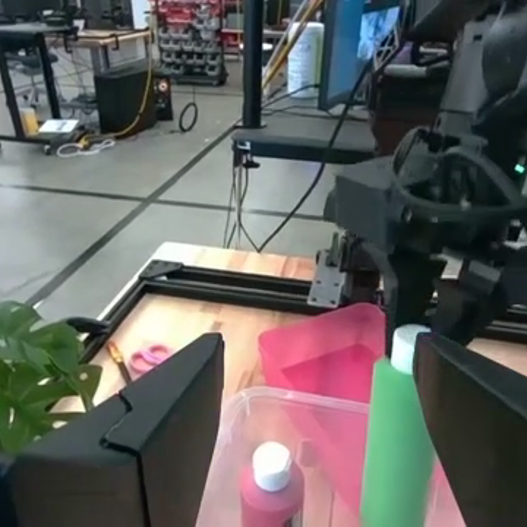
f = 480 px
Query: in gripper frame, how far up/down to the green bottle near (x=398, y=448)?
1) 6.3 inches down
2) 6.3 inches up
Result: 1
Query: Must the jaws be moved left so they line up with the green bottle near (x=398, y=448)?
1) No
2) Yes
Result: 1
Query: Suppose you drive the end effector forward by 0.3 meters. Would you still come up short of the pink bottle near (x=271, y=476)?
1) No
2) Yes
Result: 1
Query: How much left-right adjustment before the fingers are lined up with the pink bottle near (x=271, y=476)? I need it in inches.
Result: 0.6 inches left
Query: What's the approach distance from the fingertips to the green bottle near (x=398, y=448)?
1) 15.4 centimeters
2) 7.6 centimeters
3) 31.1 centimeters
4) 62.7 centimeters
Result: 1
